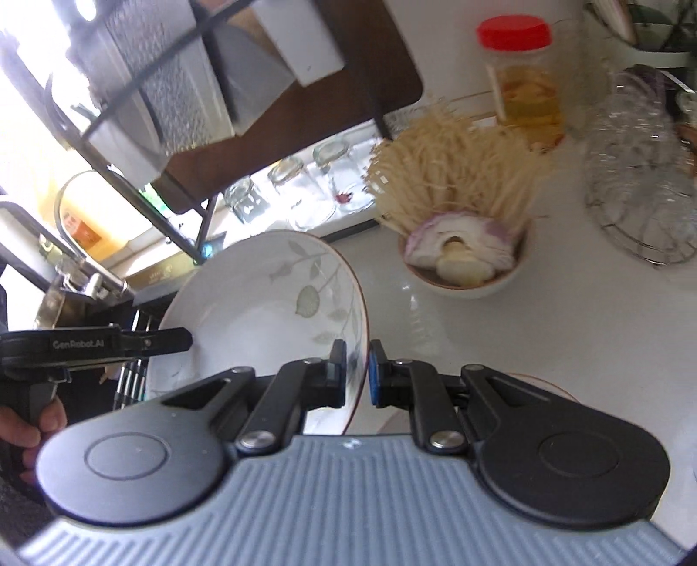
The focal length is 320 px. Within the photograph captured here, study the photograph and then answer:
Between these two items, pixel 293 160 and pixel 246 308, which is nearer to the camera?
pixel 246 308

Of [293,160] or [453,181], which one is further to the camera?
[293,160]

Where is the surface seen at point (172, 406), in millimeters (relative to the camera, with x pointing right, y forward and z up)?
(-45, 65, -35)

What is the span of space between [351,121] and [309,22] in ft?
0.48

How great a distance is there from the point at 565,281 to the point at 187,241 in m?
0.44

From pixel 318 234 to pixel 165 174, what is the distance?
0.23 meters

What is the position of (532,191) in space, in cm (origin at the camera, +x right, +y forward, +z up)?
(15.0, 23.4, 6.1)

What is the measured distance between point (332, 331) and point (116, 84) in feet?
1.00

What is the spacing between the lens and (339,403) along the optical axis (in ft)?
0.31

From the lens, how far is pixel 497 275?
225mm

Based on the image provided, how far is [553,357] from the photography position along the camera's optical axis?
229 millimetres

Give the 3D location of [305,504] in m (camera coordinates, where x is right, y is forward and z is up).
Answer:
(-0.007, 0.039, -0.036)

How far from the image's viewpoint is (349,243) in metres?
0.39

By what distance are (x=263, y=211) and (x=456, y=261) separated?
32.0 cm

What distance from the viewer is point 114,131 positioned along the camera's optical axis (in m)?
0.24

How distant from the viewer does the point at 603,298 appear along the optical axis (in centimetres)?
23.2

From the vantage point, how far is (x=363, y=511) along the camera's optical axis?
38 mm

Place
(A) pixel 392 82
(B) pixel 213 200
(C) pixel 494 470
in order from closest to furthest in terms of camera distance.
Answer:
(C) pixel 494 470 < (A) pixel 392 82 < (B) pixel 213 200

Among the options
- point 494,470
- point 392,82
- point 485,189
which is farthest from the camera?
point 392,82

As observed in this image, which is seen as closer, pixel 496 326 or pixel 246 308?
pixel 246 308

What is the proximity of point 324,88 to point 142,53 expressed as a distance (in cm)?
19.6

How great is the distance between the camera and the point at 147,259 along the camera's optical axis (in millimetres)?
611

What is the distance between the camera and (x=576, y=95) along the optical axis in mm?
309
